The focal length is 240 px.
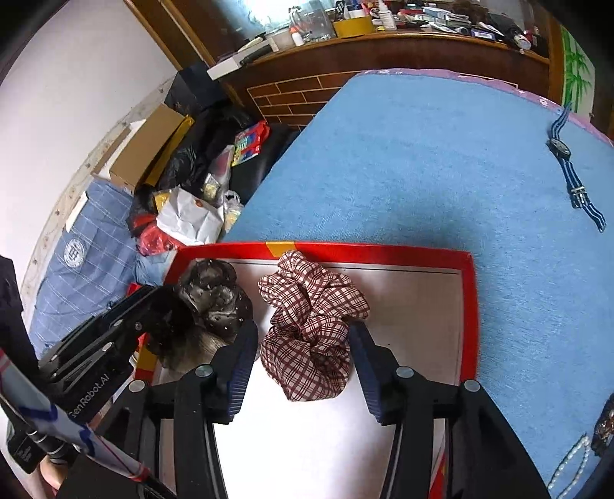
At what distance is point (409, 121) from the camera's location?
0.247 metres

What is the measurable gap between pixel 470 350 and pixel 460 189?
0.150 m

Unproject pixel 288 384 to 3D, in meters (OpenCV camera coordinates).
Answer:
(-0.008, 0.063, 0.113)

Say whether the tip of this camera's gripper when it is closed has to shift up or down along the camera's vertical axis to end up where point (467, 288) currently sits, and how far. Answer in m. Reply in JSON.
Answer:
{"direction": "up", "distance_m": 0.022}

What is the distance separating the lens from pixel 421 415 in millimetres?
52

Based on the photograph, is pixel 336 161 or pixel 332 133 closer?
pixel 336 161

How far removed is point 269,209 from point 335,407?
0.676ft

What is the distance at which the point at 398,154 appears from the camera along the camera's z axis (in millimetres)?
225

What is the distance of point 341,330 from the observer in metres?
0.130

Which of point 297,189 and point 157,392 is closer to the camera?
point 157,392

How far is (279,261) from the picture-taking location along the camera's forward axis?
15.8 cm

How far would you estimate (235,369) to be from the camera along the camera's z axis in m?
0.079

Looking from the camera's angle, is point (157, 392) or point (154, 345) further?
point (154, 345)

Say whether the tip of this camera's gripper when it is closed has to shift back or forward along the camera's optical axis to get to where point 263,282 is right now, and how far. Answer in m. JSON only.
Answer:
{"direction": "forward", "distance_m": 0.026}

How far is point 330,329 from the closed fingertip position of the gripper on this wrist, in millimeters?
15

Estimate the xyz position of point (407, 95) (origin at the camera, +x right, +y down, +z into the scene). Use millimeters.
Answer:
(172, -278, 282)

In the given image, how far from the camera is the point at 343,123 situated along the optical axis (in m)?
0.292

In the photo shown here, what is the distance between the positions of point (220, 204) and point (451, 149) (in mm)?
775

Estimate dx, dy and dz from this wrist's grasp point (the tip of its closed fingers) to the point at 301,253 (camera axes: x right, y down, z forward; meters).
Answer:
(-0.002, -0.044, 0.028)

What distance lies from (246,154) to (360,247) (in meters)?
0.811

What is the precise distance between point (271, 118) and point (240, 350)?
1.048 metres

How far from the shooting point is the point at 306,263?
152 mm

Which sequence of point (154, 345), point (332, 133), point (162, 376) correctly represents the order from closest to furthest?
point (154, 345)
point (162, 376)
point (332, 133)

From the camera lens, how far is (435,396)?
62mm

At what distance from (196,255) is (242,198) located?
2.064ft

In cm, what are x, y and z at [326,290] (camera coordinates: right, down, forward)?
(1.4, 1.5, 14.3)

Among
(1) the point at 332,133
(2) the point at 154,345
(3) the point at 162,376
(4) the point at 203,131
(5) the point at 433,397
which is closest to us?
(5) the point at 433,397
